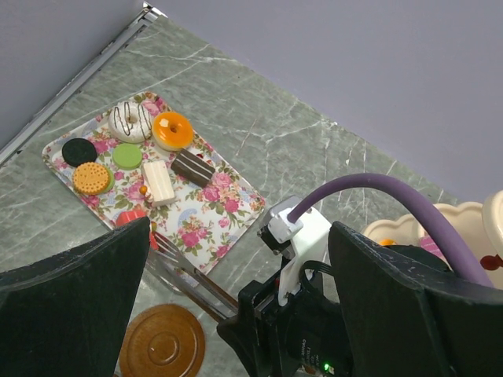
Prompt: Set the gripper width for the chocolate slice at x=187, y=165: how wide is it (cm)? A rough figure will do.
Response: I'd say 4 cm.

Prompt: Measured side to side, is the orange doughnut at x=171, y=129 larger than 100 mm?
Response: nope

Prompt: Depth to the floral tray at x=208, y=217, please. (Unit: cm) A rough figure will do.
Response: The depth is 50 cm.

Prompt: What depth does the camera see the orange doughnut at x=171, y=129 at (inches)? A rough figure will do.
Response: I'd estimate 20 in.

